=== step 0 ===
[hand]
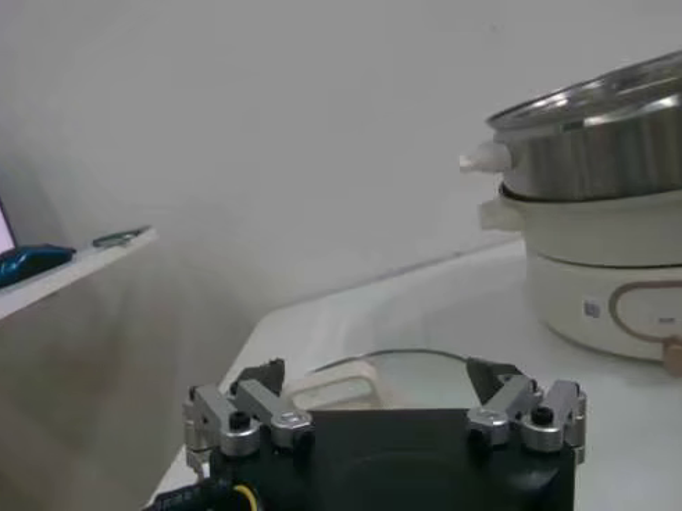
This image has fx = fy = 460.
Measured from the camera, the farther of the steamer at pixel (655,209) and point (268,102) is point (268,102).
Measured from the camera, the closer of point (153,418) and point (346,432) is point (346,432).
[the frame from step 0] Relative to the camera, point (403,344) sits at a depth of 54.4 cm.
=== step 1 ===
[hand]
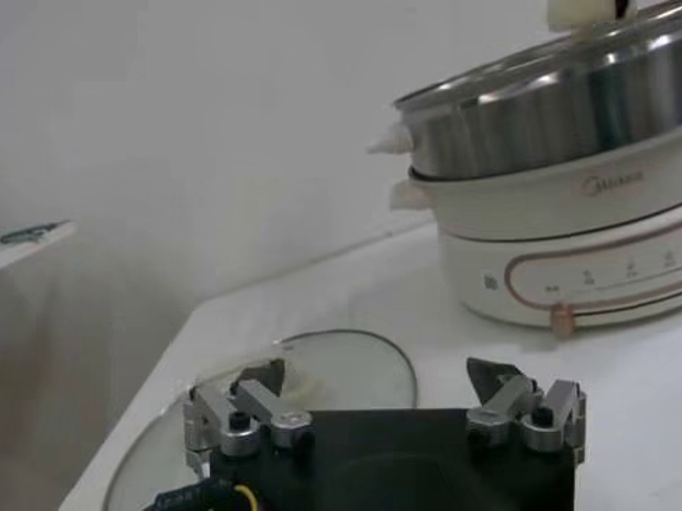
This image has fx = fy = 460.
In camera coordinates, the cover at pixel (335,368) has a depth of 45.5 cm.
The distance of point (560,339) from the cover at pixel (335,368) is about 21.0 cm.
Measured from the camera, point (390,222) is 78.1 cm away.
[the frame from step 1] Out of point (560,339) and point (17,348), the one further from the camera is point (17,348).
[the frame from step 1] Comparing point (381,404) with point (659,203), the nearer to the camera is point (659,203).
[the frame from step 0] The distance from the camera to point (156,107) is 75.2 cm.
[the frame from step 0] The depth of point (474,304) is 57.7 cm.
